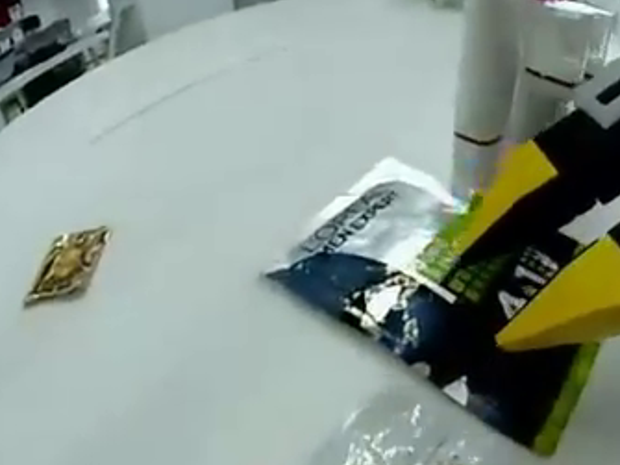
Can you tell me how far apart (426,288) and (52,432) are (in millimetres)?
197

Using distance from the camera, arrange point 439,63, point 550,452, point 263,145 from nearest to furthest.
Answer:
point 550,452
point 263,145
point 439,63

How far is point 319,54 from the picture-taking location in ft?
1.593

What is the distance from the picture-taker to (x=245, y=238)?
21.9 cm

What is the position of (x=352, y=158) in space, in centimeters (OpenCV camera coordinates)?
(2.8, -5.1, 26.7)

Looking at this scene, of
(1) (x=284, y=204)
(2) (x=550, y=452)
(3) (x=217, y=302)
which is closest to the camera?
(2) (x=550, y=452)

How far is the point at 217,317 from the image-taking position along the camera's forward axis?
0.590ft

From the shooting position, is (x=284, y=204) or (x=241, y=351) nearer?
(x=241, y=351)

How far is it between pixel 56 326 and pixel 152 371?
0.087m

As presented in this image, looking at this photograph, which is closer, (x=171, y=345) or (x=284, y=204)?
(x=171, y=345)

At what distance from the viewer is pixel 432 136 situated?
0.924ft

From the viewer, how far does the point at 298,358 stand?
0.157 m

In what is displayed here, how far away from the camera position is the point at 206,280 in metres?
0.200

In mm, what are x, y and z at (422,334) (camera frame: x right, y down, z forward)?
(46, 41, 153)

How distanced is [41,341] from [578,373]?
282 millimetres

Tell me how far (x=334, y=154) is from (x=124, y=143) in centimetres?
23.3

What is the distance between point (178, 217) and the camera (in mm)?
247

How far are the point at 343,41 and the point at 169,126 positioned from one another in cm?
29.7

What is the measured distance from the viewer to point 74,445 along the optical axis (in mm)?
138

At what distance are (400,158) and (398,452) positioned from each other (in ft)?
0.634

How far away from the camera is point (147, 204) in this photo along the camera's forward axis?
26.8 cm

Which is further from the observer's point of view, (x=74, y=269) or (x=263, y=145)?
(x=263, y=145)

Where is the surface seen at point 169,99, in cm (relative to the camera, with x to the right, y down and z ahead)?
(-17.6, -16.9, 44.6)
